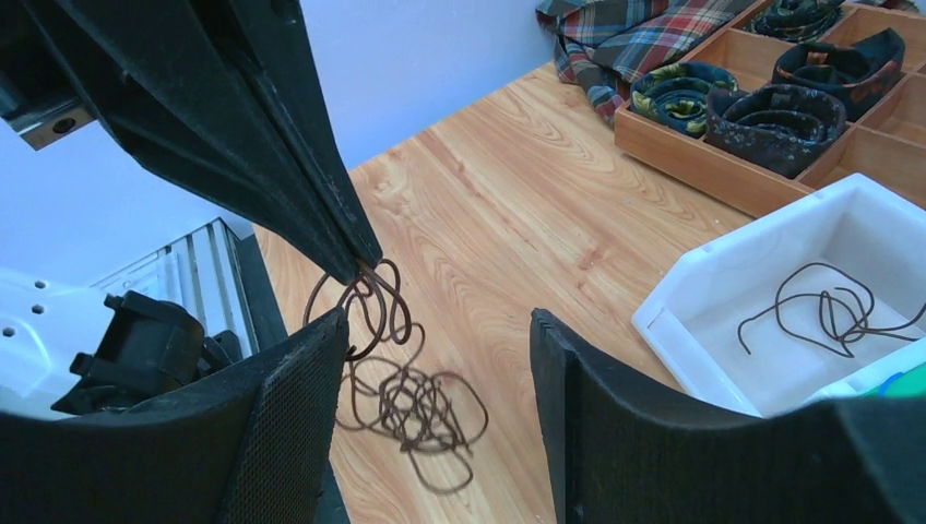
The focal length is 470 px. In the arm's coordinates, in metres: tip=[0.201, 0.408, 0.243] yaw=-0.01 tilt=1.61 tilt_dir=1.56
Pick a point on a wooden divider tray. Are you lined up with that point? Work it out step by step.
Wooden divider tray: at (879, 150)
Where the gripper would land, going straight down: (532, 513)
Offset right in the image ~ 0.314 m
Offset up in the image ~ 0.238 m
Image right, in the arm's axes = (cos(yaw), sin(yaw)) = (cos(-0.01), sin(-0.01)) = (1.000, -0.010)
Image up, in the arm's axes = (-sin(yaw), cos(yaw)) = (0.010, 1.000)
Move = offset right * image right + offset up * image up = 0.314 * (1.000, -0.010) + 0.238 * (0.010, 1.000) = (0.316, 0.235) m
Target = tip + move = (0.201, 0.408) + (0.316, 0.235) = (0.517, 0.643) m
Distance to move = sqrt(0.316**2 + 0.235**2) = 0.394 m
Lined up (within 0.02 m)? 0.394 >= 0.02, so no
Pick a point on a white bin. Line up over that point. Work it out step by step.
White bin: at (853, 228)
Where the gripper would land, going straight down: (532, 513)
Offset right in the image ~ 0.254 m
Offset up in the image ~ 0.159 m
Image right, in the arm's axes = (cos(yaw), sin(yaw)) = (cos(-0.01), sin(-0.01)) = (1.000, -0.010)
Image up, in the arm's axes = (-sin(yaw), cos(yaw)) = (0.010, 1.000)
Move = offset right * image right + offset up * image up = 0.254 * (1.000, -0.010) + 0.159 * (0.010, 1.000) = (0.256, 0.156) m
Target = tip + move = (0.201, 0.408) + (0.256, 0.156) = (0.457, 0.564) m
Distance to move = sqrt(0.256**2 + 0.156**2) = 0.300 m
Lined up before moving (within 0.02 m)? 0.300 >= 0.02, so no
